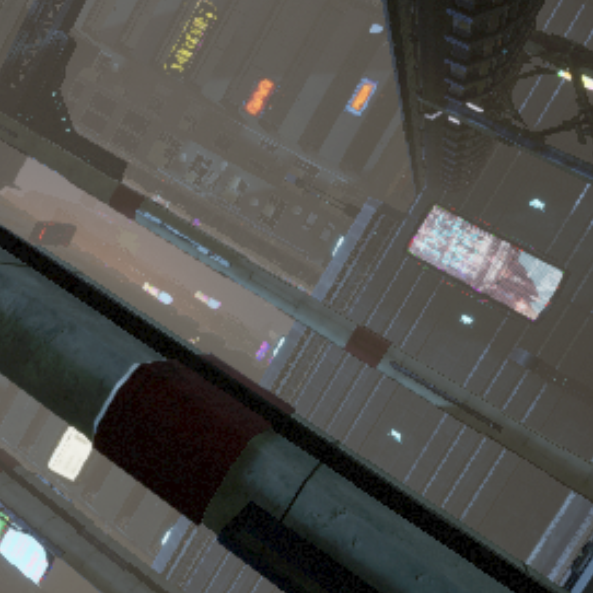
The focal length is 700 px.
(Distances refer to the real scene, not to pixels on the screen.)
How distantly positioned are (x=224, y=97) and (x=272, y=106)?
3.34 meters

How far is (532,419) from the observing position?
32.1m

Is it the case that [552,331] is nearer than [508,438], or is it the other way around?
[508,438]

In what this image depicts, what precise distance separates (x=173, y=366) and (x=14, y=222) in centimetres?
6051

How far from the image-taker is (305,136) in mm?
44500

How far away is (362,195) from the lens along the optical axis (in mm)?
46041

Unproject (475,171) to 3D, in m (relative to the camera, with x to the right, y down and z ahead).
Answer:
(7.16, -5.19, 29.51)

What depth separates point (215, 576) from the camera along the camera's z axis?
34495mm

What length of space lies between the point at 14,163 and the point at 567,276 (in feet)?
118

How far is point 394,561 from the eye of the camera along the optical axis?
5238 millimetres

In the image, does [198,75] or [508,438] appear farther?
[198,75]

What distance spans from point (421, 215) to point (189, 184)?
1981 centimetres

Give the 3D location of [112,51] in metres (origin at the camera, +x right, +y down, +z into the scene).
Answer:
(-13.81, -18.27, 50.06)

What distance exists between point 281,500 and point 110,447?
1.45 meters

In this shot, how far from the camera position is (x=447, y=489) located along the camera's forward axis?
32663 millimetres

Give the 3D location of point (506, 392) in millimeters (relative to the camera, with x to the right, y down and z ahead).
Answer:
(9027, 4153, 32310)

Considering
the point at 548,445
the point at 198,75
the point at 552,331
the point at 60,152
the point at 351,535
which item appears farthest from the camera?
the point at 198,75

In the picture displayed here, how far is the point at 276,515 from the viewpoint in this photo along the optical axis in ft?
17.5

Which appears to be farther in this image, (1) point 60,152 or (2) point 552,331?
(2) point 552,331

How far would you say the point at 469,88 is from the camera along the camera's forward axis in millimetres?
18415

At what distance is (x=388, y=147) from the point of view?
145ft

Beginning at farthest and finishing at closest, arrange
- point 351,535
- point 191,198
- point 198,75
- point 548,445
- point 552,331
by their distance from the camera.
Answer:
point 191,198, point 198,75, point 552,331, point 548,445, point 351,535

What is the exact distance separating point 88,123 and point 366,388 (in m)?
29.1
